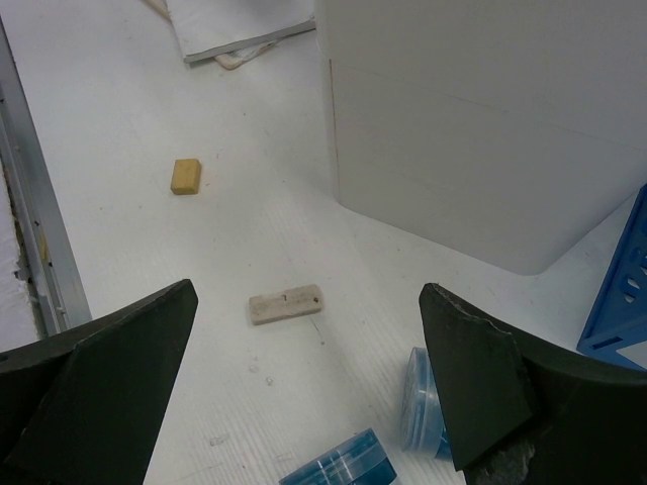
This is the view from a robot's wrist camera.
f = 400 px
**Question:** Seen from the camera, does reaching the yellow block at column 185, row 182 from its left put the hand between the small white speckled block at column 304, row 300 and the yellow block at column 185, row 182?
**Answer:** no

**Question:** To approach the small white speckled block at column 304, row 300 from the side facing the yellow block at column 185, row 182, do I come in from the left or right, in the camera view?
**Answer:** left

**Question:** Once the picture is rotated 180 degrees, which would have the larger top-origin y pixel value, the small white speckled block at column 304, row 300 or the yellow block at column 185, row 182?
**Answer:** the yellow block

